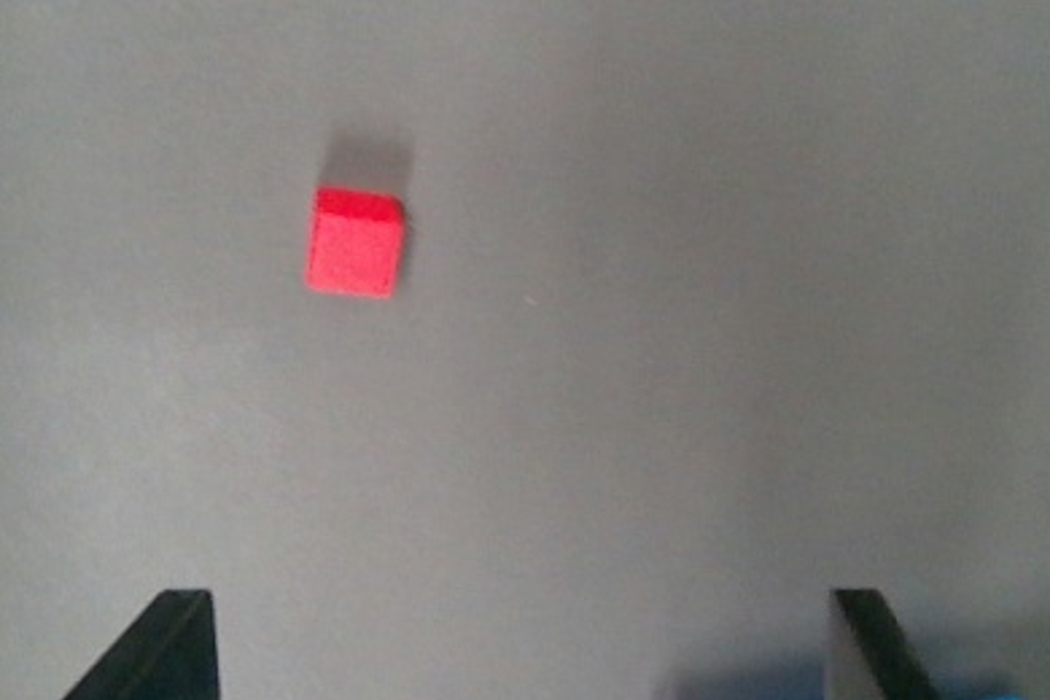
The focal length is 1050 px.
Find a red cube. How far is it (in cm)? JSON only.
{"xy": [356, 227], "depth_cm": 44.7}
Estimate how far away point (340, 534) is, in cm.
54.7
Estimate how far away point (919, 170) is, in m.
0.534
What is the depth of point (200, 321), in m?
0.483
